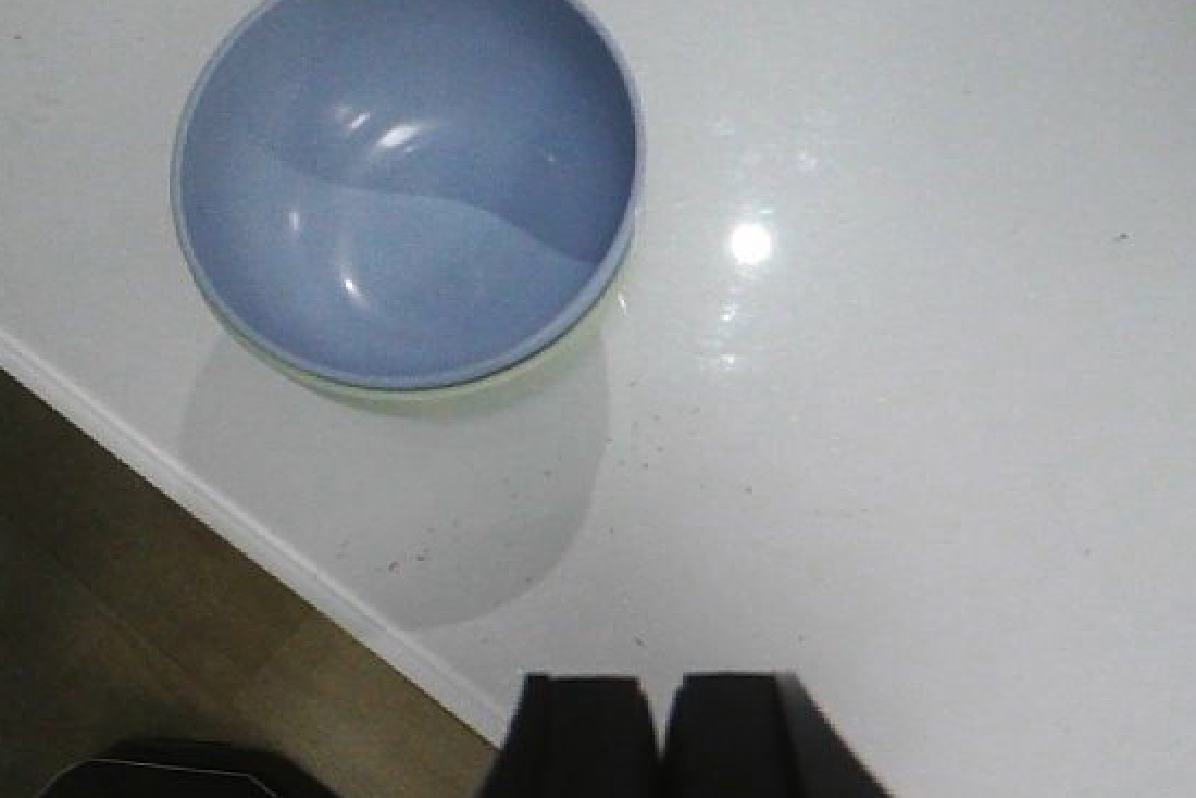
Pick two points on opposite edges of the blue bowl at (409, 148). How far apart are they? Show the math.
Real size ≈ 13.0 cm
Edges: (172, 179), (638, 179)
Apparent size = 638 - 172 = 466 px
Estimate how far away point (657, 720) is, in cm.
31.8
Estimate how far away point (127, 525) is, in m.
1.138
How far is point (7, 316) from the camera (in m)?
0.360
